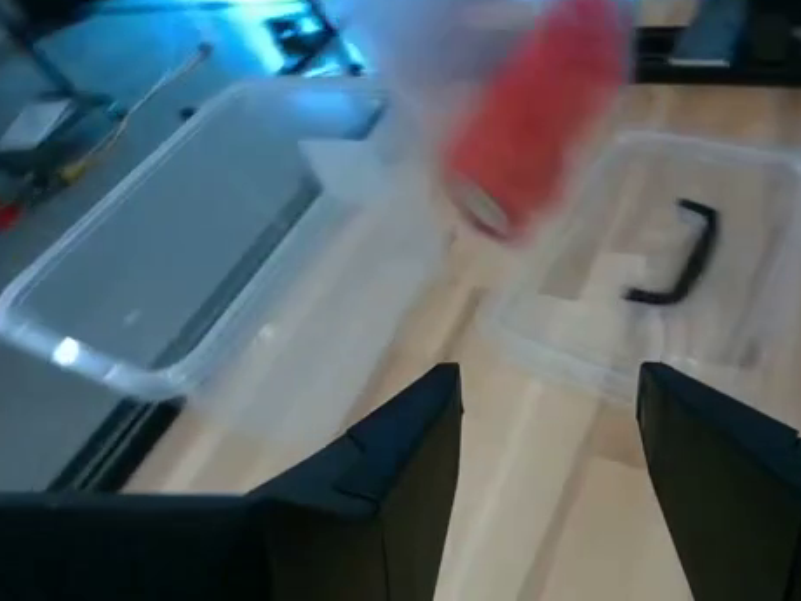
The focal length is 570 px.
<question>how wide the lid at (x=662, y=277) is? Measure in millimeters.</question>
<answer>Looks like 194 mm.</answer>
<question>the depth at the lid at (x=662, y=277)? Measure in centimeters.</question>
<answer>I'd say 41.4 cm.</answer>
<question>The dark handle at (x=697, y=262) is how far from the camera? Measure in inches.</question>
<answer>The dark handle at (x=697, y=262) sits about 16.2 in away.</answer>
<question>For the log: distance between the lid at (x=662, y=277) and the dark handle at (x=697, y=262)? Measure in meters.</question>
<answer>~0.028 m</answer>
